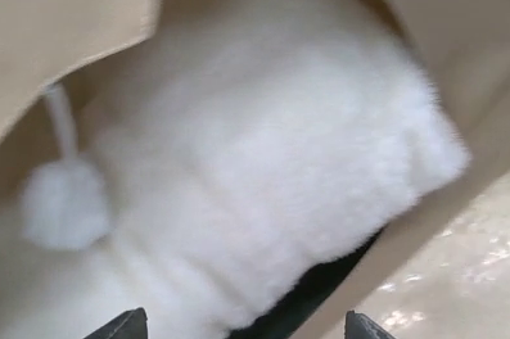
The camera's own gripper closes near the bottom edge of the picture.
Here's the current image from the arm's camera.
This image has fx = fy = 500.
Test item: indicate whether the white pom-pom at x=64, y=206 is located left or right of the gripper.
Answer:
left
